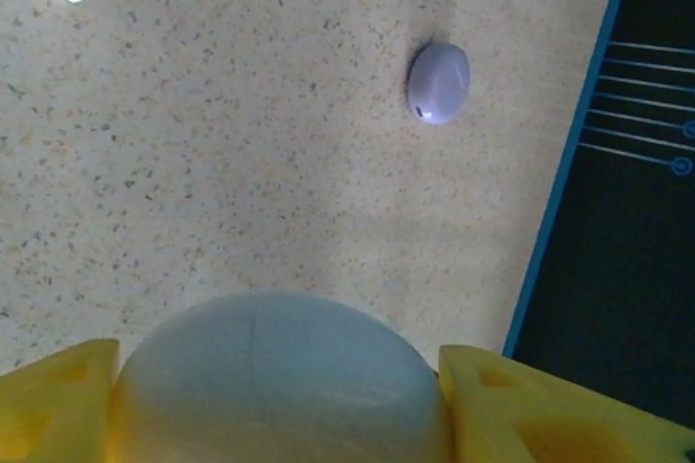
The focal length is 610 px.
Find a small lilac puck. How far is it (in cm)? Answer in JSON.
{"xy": [439, 74], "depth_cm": 35.8}
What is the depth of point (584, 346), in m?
0.612
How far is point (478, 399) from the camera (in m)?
0.075
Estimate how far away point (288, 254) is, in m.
0.327
